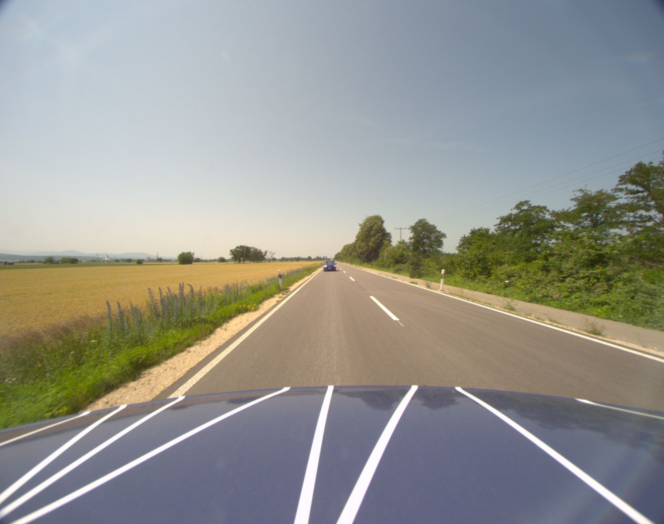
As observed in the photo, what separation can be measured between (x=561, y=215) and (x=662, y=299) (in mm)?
37273

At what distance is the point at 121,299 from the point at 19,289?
15170mm

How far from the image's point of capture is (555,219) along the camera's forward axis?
3776 centimetres

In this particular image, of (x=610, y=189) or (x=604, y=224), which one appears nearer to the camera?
(x=610, y=189)

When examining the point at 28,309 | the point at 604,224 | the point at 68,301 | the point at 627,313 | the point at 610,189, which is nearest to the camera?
the point at 627,313

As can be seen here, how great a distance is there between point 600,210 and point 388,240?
1743 inches

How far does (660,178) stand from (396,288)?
36466 millimetres

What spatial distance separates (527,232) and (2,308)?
57.0 m

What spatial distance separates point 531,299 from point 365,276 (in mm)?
14288

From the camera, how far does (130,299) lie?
48.8 feet

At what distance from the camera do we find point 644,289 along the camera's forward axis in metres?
8.05

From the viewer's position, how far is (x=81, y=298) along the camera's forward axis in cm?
1550

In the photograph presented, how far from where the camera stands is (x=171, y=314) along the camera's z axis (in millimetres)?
5645

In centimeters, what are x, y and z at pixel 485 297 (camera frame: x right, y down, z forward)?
(753, 177, 1227)

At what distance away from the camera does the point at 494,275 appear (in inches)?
652

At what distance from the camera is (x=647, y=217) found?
86.9 ft

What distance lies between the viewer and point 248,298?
10763mm

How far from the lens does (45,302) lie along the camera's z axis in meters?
13.6

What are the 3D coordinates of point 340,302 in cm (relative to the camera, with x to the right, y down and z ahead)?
(31, 157, 954)

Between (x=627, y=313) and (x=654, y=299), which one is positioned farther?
(x=654, y=299)

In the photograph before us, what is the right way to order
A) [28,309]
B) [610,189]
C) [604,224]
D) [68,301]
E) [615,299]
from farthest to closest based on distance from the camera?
[604,224]
[610,189]
[68,301]
[28,309]
[615,299]

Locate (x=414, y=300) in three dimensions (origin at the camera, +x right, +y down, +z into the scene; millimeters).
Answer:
(3267, 1547, 9920)
